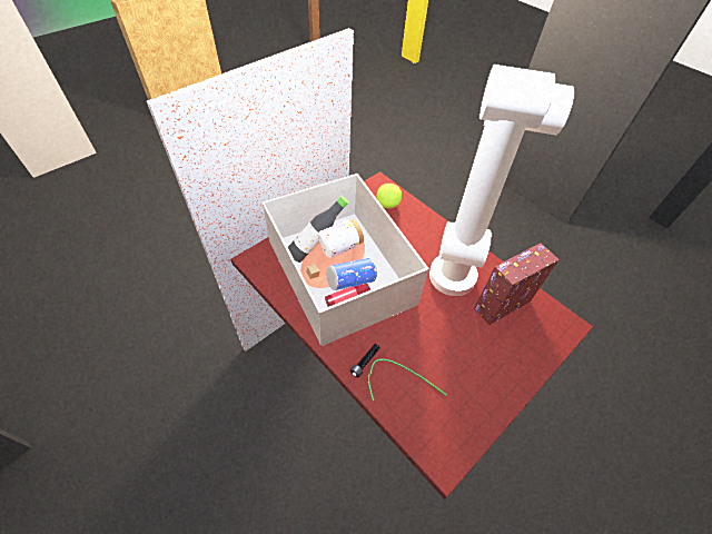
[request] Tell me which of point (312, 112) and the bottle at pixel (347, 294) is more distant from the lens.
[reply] Point (312, 112)
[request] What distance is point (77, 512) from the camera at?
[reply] About 1.61 m
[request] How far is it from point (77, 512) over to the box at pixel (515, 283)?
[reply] About 1.82 m
